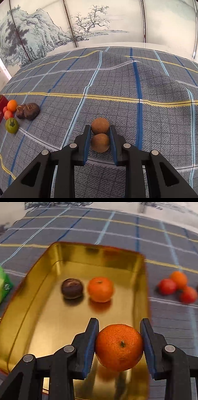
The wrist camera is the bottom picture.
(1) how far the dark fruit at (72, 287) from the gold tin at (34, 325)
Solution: approx. 0.083 m
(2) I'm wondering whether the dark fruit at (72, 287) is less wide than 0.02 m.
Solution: no
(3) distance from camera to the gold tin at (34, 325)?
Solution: approx. 0.175 m
